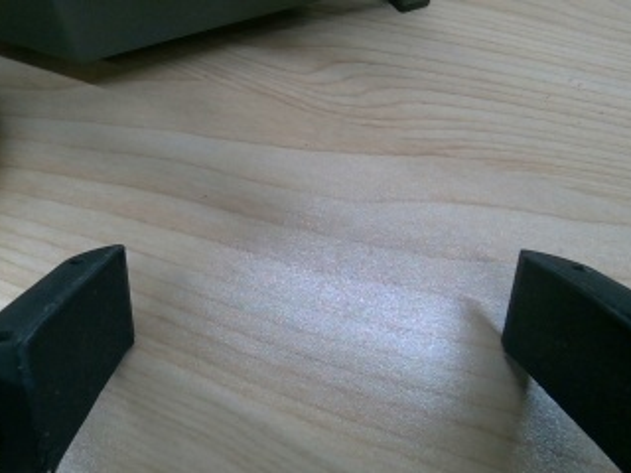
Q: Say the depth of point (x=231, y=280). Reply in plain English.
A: The camera is 0.08 metres from point (x=231, y=280).
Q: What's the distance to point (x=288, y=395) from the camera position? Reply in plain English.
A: It's about 0.07 metres away.
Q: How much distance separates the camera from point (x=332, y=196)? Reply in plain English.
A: It's roughly 0.09 metres from the lens.
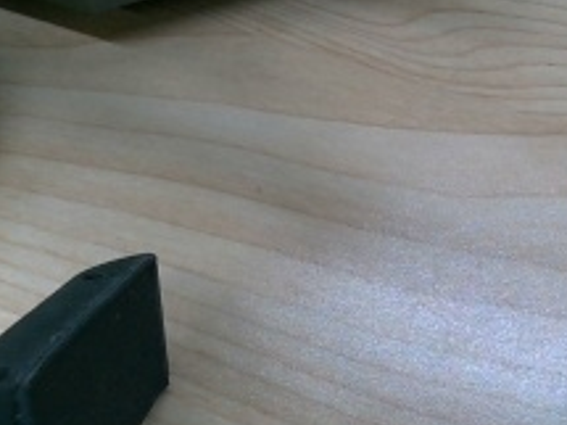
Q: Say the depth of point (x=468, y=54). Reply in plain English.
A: The camera is 0.10 metres from point (x=468, y=54).
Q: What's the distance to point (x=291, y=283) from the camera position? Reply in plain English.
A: It's about 0.08 metres away.
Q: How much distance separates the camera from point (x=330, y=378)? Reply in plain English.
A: It's roughly 0.08 metres from the lens.
